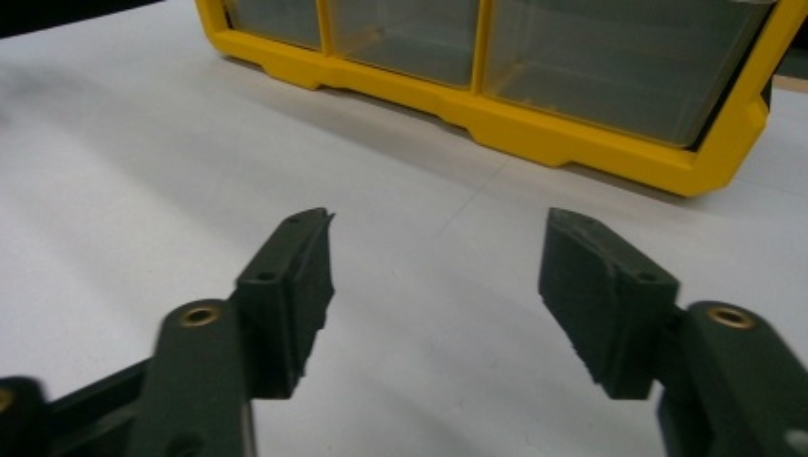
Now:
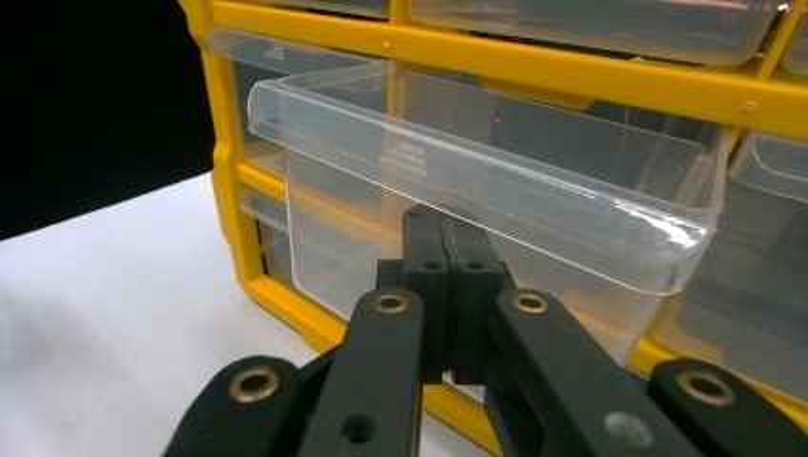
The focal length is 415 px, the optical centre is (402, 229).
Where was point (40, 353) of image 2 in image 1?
[41, 88]
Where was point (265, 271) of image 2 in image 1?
[230, 25]
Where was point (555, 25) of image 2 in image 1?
out of view
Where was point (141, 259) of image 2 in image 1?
[123, 42]
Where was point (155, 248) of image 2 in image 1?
[135, 36]
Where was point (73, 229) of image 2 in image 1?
[57, 28]
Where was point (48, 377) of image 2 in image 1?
[50, 99]
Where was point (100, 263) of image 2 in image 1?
[85, 45]
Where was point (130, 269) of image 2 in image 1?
[113, 48]
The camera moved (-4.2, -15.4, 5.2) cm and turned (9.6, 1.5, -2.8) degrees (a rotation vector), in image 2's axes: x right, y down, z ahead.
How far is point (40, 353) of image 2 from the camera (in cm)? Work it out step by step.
In image 1: (41, 88)
Lens distortion: small
Corrected for the turn = (41, 88) rotated by (-9.6, -1.5, 2.8) degrees = (44, 143)
Parallax in y = 143 − 353 = -210 px
Pixels from centre = 143 − 229 = -86 px
Depth = (focal length × move down − pixels from centre × move ahead) / parallax = (415 × (-15.4) − (-86) × 5.2) / (-210) = (-6391 − (-447.2)) / (-210) = -5943.8 / (-210) = 28.3 cm
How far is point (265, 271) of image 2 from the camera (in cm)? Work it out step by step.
In image 1: (230, 25)
Lens distortion: small
Corrected for the turn = (230, 25) rotated by (-9.6, -1.5, 2.8) degrees = (237, 96)
Parallax in y = 96 − 271 = -175 px
Pixels from centre = 96 − 229 = -133 px
Depth = (focal length × move down − pixels from centre × move ahead) / parallax = (415 × (-15.4) − (-133) × 5.2) / (-175) = (-6391 − (-691.6)) / (-175) = -5699.4 / (-175) = 32.6 cm
